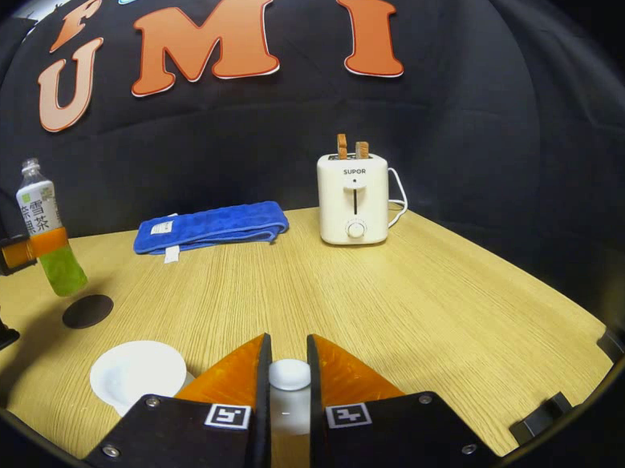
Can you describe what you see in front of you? A white toaster with bread in its slots, a folded blue towel, a bottle with green liquid and a white bowl-like item sit on a wooden table in front of a black backdrop with orange letters.
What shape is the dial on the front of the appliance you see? Round
Estimate the distance between the camera and the spot at pixel (231, 214). Report lengths in cm. Number only. 65.2
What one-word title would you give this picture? Breakfast
How far is the point at (87, 311) away from the spot at pixel (290, 300), in cm? Number only. 31.6
